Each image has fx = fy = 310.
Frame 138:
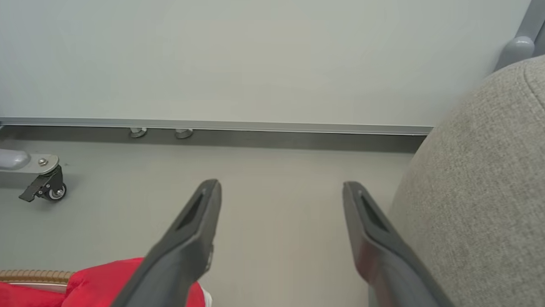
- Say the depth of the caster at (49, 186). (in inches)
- 20.7 inches
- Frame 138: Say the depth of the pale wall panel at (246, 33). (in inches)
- 17.8 inches
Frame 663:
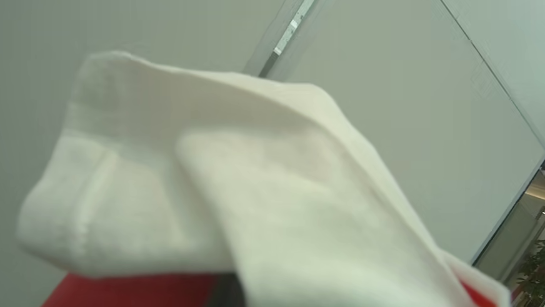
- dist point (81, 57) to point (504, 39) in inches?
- 39.2 inches
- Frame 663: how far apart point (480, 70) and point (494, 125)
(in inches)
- 7.6 inches
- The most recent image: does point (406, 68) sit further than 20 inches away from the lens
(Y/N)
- Y
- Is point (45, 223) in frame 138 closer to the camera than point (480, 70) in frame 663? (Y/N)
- Y
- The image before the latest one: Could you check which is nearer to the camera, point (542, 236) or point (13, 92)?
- Point (542, 236)
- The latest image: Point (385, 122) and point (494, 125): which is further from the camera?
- Point (494, 125)
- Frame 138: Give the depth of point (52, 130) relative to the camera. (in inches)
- 28.3 inches
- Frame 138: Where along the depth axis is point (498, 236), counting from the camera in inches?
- 5.6 inches
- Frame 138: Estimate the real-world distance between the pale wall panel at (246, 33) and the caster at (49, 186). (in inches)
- 16.9 inches
